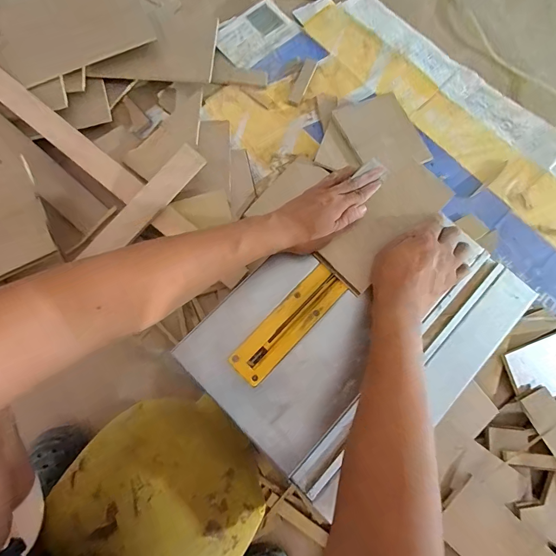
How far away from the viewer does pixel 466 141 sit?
2.608 feet

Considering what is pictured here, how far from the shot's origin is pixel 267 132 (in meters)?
0.796

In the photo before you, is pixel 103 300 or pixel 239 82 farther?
pixel 239 82

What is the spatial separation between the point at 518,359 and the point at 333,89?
73.9 cm

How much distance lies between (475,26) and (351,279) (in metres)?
0.911

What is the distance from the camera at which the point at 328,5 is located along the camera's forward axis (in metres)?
0.868

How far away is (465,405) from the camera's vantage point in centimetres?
61.0

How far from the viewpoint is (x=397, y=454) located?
0.268 m

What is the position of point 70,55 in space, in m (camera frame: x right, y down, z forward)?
(-0.487, -0.523, 0.784)

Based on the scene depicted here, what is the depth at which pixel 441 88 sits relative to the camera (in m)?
0.828

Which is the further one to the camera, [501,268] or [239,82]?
[239,82]

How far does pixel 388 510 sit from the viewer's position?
0.799 feet

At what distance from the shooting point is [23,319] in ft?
0.860

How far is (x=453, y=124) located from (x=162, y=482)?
3.060ft

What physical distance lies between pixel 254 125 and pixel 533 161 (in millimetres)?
661

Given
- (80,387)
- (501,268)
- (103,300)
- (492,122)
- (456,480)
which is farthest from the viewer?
(492,122)

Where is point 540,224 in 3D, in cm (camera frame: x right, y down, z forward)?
(59.2, -12.1, 74.3)

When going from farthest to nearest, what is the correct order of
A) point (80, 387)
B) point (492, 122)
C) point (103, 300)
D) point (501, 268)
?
1. point (492, 122)
2. point (80, 387)
3. point (501, 268)
4. point (103, 300)

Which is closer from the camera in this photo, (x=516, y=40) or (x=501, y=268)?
(x=501, y=268)

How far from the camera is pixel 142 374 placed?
657 millimetres

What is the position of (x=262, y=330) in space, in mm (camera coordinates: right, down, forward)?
(-19, 67, 422)

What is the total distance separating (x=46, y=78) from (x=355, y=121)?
688 millimetres

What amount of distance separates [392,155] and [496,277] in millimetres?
427
